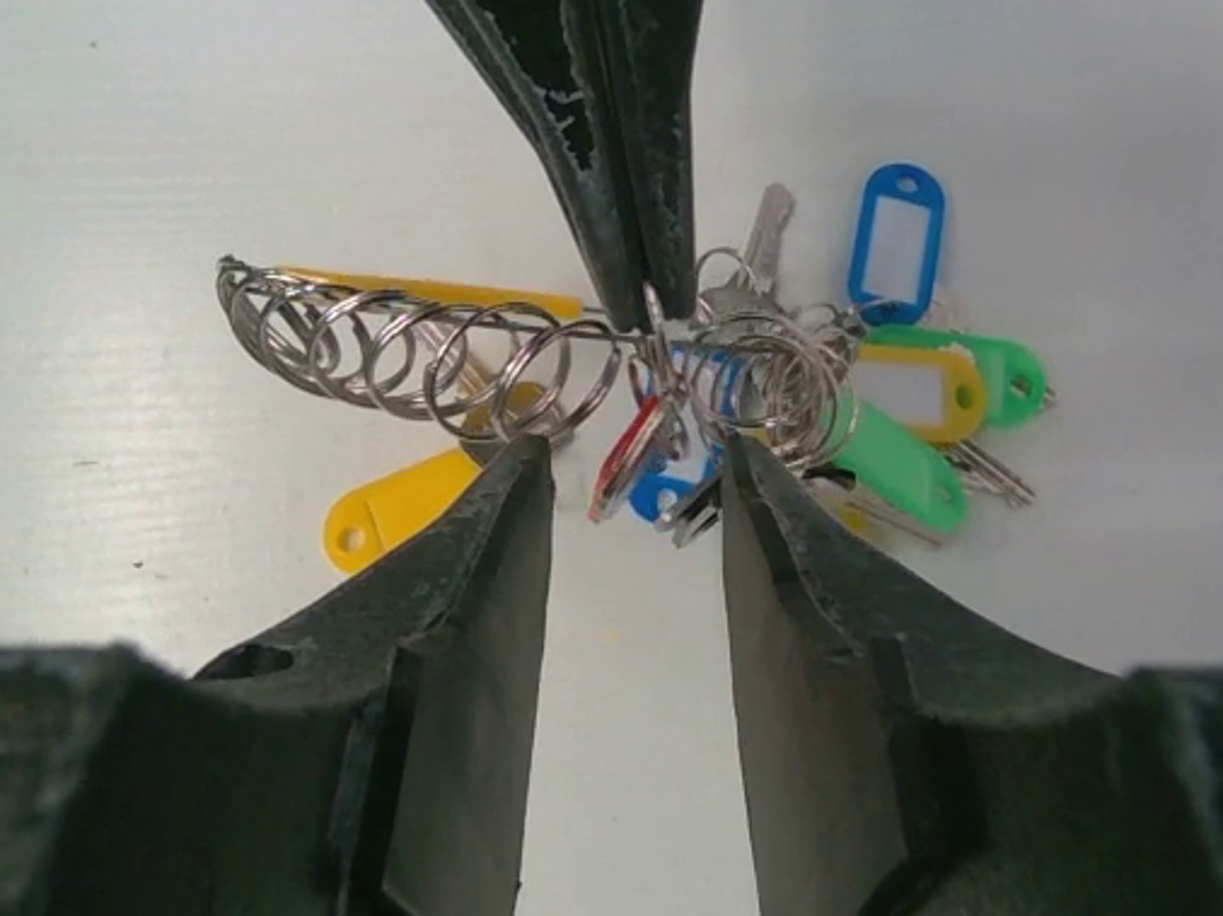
To shift a zoomed-in viewing window from the yellow-tagged key at pixel (919, 383) over to the yellow tag at pixel (400, 503), would the window move left or right?
A. right
B. left
=> B.
If a sideways scanning beam hits the yellow tag at pixel (400, 503) after the yellow-tagged key at pixel (919, 383), is it travelling toward the right or left?
A. left
B. right
=> A.
After rotating the image 180 degrees, would the blue tag at pixel (897, 245) be shown higher than the yellow tag at pixel (400, 503)?
A. yes
B. no
=> B.
